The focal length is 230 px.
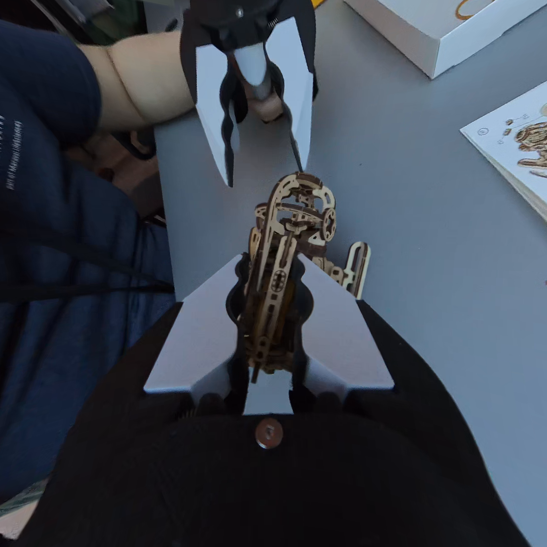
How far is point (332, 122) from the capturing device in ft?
0.816

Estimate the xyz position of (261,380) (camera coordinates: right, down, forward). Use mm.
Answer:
(-11, 99, 213)

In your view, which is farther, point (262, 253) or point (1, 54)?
point (1, 54)

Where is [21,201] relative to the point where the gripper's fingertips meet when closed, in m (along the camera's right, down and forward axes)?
(-0.228, -0.052, 0.056)

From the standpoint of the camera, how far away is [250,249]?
149 millimetres

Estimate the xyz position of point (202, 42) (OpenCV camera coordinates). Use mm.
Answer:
(-53, -173, 172)

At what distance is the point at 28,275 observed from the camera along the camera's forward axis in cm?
20.0

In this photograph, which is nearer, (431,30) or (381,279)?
(381,279)

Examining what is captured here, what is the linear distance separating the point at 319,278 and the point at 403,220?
13.3 centimetres

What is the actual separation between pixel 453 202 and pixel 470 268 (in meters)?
0.055

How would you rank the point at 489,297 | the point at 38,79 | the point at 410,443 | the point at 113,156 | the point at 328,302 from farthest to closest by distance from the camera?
the point at 113,156 > the point at 38,79 > the point at 489,297 > the point at 328,302 > the point at 410,443

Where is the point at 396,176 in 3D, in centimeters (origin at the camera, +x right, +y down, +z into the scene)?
(11.0, -8.7, 20.6)

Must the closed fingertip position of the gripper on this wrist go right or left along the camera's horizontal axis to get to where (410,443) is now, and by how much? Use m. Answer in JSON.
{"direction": "right", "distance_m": 0.032}

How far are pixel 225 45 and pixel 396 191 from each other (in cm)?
17.8

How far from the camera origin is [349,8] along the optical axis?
0.277 metres

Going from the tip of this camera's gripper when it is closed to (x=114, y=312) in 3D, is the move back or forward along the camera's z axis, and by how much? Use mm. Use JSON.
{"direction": "forward", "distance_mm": 94}

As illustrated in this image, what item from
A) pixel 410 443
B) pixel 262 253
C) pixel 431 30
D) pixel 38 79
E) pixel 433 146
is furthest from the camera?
pixel 38 79

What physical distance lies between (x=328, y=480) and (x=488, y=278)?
0.615ft

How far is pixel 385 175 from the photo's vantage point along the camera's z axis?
21.0cm

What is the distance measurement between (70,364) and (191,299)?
0.678ft

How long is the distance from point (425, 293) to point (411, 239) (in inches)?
1.78

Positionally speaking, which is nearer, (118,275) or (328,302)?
(328,302)

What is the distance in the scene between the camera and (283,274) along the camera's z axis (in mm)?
133

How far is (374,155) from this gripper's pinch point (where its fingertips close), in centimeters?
15.4

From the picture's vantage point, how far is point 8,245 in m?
0.195

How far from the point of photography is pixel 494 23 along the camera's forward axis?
185 mm

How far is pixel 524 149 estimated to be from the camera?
16.7cm
